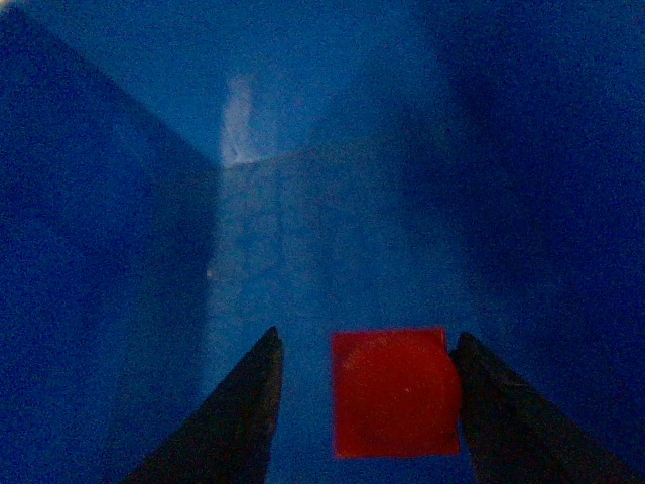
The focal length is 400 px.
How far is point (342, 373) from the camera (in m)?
0.09
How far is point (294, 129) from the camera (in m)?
0.36
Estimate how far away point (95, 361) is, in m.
0.26
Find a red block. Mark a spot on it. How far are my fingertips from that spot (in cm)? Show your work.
Where the fingertips would meet: pixel (366, 342), depth ≈ 10.1 cm
Red block: pixel (395, 391), depth ≈ 8.5 cm
Forward = object depth - fingertip depth = 8.5 - 10.1 = -1.6 cm
Right of the fingertips ≈ 0.5 cm
Down from the fingertips ≈ 0.7 cm
Total distance = sqrt(forward^2 + right^2 + down^2) = sqrt((-1.6)^2 + 0.5^2 + 0.7^2) = 1.8 cm
